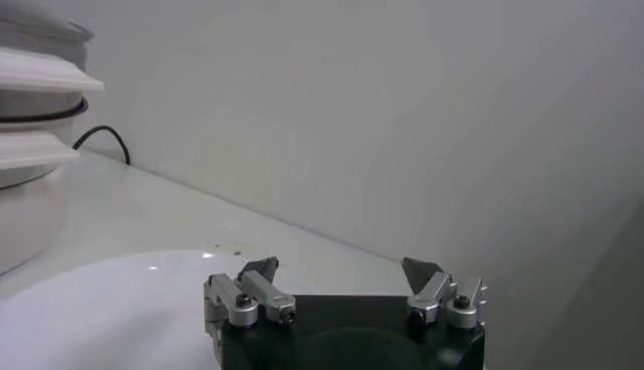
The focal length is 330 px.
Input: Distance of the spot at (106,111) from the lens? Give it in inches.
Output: 23.3in
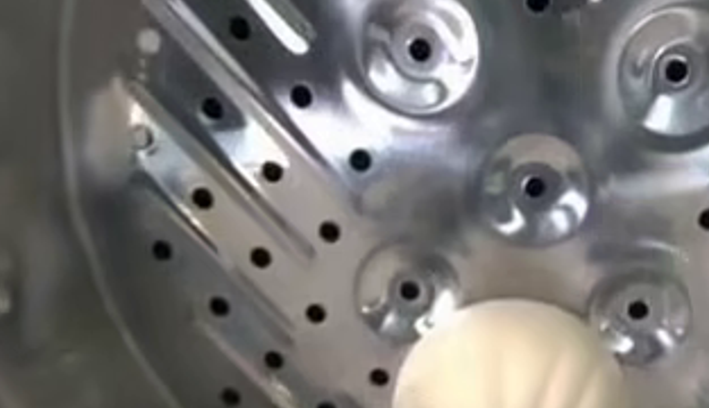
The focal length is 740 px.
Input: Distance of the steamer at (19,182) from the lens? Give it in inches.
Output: 8.6in
